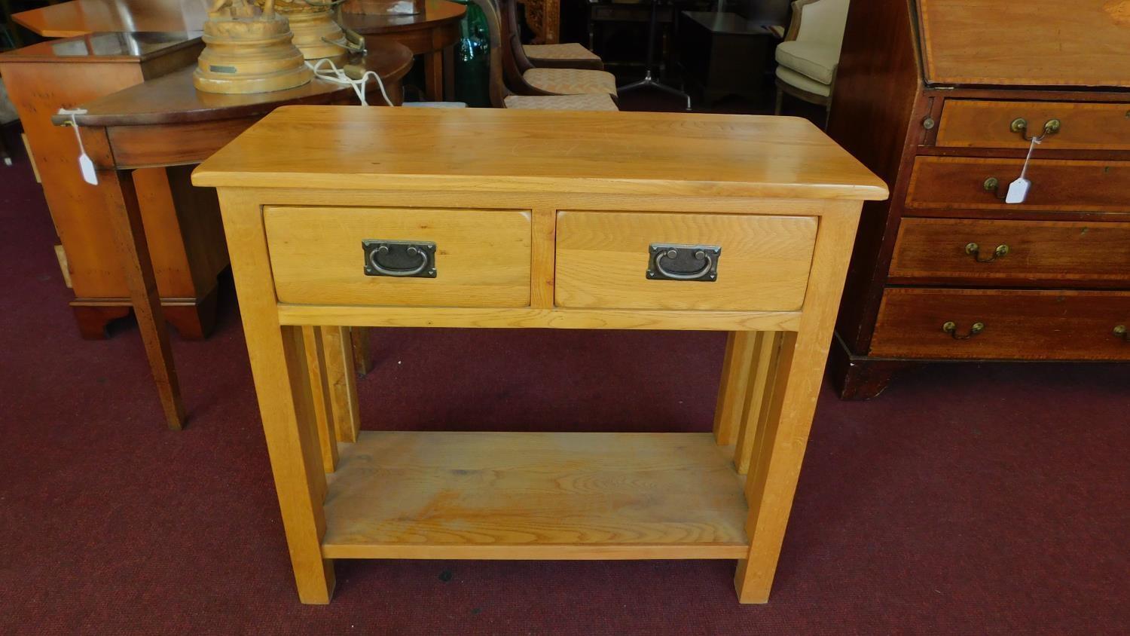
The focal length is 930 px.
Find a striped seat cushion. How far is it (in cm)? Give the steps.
Position in the image: (562, 102)
Opposite edges: (505, 102), (615, 103)
Size in the image = sqrt((615 - 505)^2 + (103 - 102)^2) = 110 px
True size ≈ 32.6 cm
Distance from the camera = focal length * true size / size in the image = 930 * 32.6 / 110 = 275.6 cm
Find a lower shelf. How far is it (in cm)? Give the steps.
Position in the image: (535, 496)
Opposite edges: (325, 499), (743, 499)
Size in the image = 743 - 325 = 418 px
True size ≈ 70.1 cm
Distance from the camera = focal length * true size / size in the image = 930 * 70.1 / 418 = 156.0 cm
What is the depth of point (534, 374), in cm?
211.4
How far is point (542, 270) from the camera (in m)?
1.24
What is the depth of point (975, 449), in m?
1.92
